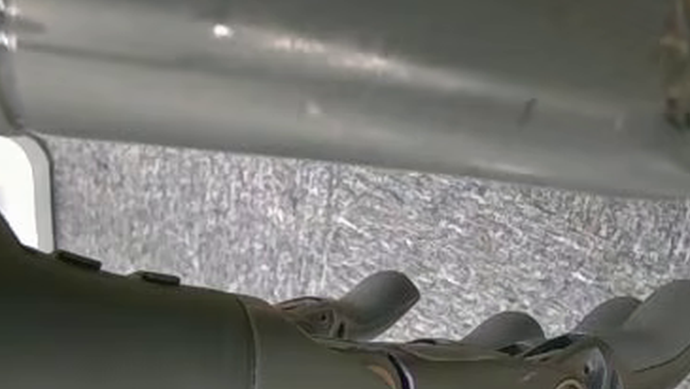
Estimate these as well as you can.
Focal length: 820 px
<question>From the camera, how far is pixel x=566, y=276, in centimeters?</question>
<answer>approximately 73.4 cm</answer>
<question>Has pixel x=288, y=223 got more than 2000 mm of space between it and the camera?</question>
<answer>no</answer>
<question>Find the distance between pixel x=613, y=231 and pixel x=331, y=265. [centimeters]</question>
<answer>approximately 35.6 cm</answer>
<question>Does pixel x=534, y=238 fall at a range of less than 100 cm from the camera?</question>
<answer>yes</answer>
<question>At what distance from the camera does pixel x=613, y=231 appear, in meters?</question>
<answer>approximately 0.685 m</answer>
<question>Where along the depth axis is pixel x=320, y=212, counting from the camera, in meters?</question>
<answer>approximately 0.920 m</answer>
